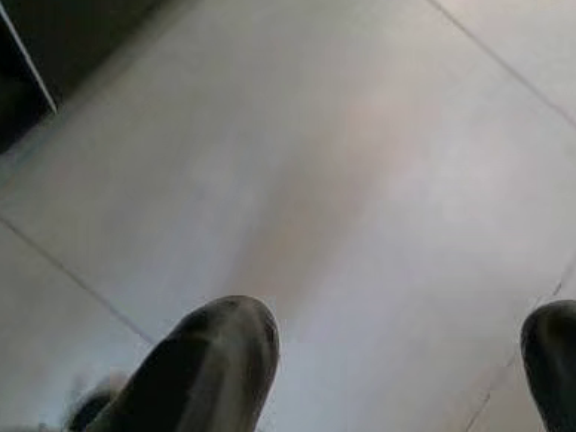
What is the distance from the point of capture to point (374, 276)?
701 mm

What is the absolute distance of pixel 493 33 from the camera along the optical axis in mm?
816

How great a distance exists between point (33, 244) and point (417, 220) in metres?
0.43

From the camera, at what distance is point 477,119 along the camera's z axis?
776 mm

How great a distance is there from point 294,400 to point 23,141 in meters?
0.41

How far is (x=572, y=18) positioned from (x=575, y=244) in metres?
0.33

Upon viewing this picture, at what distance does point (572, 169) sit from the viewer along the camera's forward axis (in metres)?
0.78

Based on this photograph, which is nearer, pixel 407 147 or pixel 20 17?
pixel 20 17

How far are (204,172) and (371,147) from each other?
8.10 inches

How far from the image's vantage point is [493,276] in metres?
0.72

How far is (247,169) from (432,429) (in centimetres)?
37.2

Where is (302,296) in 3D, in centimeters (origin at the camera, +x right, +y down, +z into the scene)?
(1.6, 9.3, 68.3)

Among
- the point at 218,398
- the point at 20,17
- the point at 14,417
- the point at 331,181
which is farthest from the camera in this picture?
the point at 331,181

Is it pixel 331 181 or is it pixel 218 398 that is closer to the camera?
pixel 218 398

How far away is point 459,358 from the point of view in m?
0.69

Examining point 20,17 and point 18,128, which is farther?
point 18,128

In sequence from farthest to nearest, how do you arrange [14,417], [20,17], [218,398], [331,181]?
[331,181] > [14,417] > [20,17] > [218,398]

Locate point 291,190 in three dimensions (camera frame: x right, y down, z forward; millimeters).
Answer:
(5, -28, 706)

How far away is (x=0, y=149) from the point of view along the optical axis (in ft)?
2.25

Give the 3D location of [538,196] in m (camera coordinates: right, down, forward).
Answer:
(0.329, -0.026, 0.761)

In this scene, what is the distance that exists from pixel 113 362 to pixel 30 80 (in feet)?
0.98

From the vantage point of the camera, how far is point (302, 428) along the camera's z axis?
2.129 ft

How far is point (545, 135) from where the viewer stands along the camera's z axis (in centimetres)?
78.7
